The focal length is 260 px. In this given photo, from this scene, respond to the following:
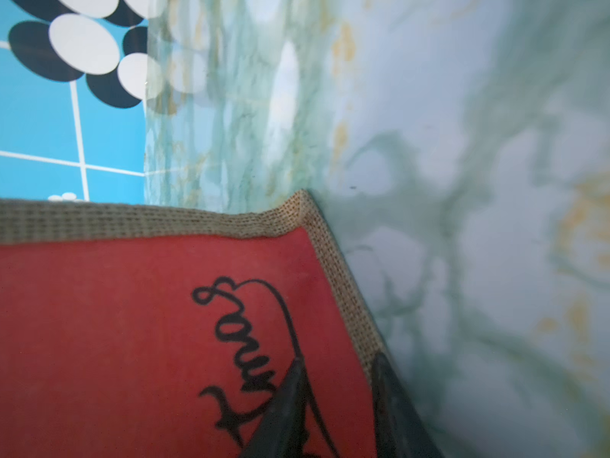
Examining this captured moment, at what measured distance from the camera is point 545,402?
0.06 meters

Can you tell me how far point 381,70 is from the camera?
0.275 feet

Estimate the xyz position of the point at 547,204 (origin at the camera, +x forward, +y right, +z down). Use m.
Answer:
(0.054, 0.057, -0.005)

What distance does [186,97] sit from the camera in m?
0.23

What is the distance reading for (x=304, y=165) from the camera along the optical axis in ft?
0.39

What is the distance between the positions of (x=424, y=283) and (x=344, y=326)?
0.04m

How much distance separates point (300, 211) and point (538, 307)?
0.09 meters

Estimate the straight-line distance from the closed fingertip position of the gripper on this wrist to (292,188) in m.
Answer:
0.08

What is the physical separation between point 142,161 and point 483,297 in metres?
0.49

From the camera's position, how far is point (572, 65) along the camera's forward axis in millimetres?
49

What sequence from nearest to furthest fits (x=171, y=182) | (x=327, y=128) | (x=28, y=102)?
(x=327, y=128), (x=171, y=182), (x=28, y=102)

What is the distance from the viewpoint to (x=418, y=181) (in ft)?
0.26

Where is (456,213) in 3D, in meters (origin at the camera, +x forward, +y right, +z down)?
(0.070, 0.044, -0.004)

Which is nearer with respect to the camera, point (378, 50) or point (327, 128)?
point (378, 50)

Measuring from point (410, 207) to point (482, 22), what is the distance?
0.159 feet

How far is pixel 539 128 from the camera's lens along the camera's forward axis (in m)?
0.05

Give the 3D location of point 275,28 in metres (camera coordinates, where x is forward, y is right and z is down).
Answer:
(0.126, -0.014, -0.091)

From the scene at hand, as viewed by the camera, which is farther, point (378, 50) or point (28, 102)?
point (28, 102)

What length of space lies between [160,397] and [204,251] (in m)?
0.04

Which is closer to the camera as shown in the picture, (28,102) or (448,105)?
(448,105)

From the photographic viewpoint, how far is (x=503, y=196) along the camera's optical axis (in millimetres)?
61

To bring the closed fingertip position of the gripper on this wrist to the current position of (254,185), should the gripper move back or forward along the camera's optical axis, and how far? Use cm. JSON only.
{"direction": "forward", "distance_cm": 6.0}

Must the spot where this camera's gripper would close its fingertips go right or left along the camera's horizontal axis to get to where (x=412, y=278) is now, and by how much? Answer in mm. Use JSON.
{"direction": "right", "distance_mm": 26}

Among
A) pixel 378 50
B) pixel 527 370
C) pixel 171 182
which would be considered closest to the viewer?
pixel 527 370

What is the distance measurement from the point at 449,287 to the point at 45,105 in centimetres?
46.7

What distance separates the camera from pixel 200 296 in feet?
0.28

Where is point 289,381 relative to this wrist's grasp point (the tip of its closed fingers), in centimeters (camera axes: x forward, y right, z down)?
(-1.7, -1.5, -0.6)
